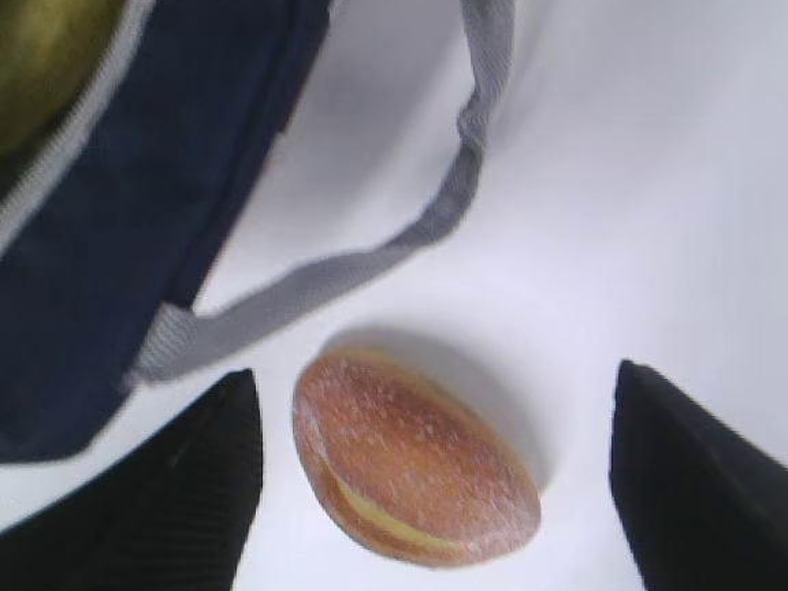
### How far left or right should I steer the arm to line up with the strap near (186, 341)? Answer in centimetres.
Just about 5.0cm to the left.

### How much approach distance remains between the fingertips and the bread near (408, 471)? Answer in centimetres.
9.7cm from the fingertips.

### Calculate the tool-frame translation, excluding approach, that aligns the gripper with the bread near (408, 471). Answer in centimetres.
It's 0.8cm to the left and 9.6cm down.

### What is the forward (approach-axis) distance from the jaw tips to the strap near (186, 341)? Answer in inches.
0.8in in the pointing direction.

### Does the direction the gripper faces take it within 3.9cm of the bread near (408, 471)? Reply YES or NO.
NO

